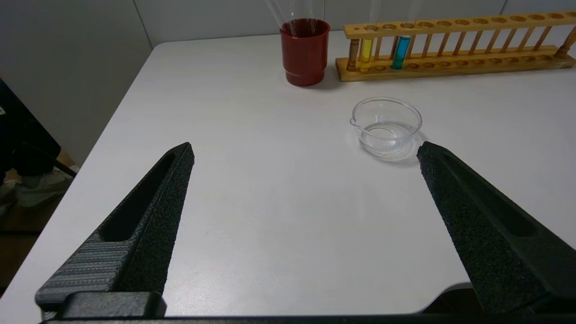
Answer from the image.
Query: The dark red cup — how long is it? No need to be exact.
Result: 11cm
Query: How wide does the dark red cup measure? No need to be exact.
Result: 7cm
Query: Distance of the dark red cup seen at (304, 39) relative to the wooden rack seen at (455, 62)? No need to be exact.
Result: 28cm
